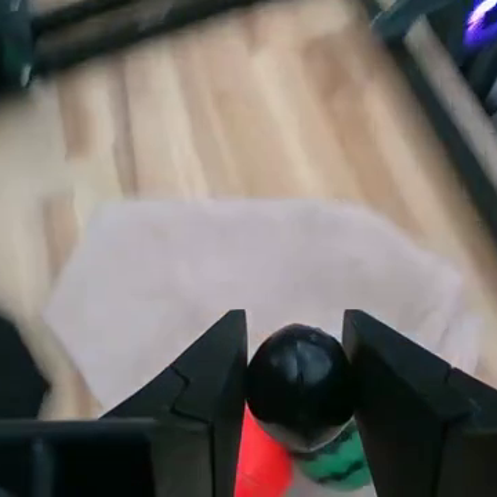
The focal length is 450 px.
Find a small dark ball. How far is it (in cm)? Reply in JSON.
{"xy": [298, 380], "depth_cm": 9.0}
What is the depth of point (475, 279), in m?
0.31
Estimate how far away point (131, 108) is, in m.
0.42
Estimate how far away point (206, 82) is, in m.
0.42
